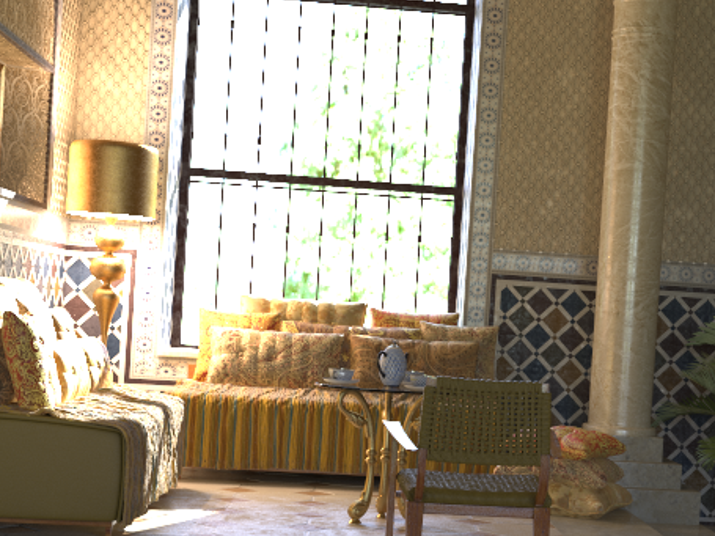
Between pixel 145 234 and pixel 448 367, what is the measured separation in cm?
309

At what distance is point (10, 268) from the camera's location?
1108 cm

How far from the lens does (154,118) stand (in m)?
13.2

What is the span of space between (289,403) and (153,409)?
82.8 inches

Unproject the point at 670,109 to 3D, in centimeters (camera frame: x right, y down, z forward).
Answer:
(284, -145, 1251)

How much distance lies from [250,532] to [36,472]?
1493mm

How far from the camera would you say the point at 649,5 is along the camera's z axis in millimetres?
12378

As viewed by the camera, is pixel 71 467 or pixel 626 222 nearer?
pixel 71 467

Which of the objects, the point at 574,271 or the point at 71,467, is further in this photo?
the point at 574,271

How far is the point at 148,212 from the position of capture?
1229cm

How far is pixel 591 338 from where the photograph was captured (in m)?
13.2

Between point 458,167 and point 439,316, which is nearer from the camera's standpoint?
point 439,316

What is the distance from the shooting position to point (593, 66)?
13.3 metres

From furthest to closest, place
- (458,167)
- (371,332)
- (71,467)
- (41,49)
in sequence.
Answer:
(458,167) → (371,332) → (41,49) → (71,467)

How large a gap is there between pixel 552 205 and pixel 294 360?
115 inches

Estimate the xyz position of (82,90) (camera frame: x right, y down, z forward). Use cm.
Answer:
(-248, -161, 1324)

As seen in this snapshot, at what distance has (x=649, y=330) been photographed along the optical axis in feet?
40.5

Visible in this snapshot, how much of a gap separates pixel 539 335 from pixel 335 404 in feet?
7.85

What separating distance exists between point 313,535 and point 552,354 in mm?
4594

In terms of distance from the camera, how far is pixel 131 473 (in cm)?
859

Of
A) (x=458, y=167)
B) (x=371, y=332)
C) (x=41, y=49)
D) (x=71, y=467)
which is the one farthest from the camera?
(x=458, y=167)

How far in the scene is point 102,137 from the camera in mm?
13241

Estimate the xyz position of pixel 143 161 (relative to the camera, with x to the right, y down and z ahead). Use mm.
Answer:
(-1793, -898, 12220)
